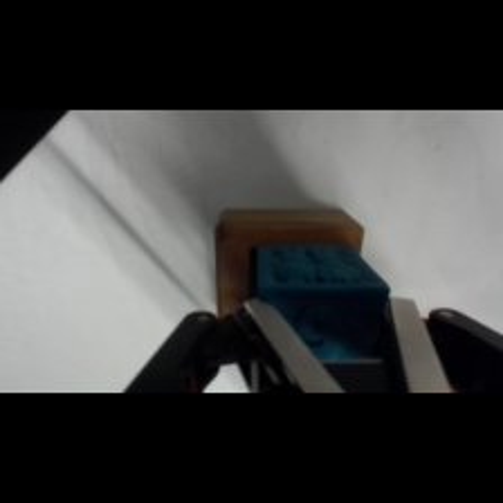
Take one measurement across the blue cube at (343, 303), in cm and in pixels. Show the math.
Actual span ~ 5.0 cm
Edges: (266, 303), (387, 303)
Span in the image = 387 - 266 = 121 px
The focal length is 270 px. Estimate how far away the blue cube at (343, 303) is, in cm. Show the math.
Depth = focal length * actual span / span in the image = 270 * 5.0 / 121 = 11.2 cm
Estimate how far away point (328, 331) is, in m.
0.116
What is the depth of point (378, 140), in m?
0.172
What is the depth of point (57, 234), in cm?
20.2
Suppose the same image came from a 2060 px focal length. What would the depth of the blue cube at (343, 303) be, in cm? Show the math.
Depth = focal length * actual span / span in the image = 2060 * 5.0 / 121 = 85.1 cm
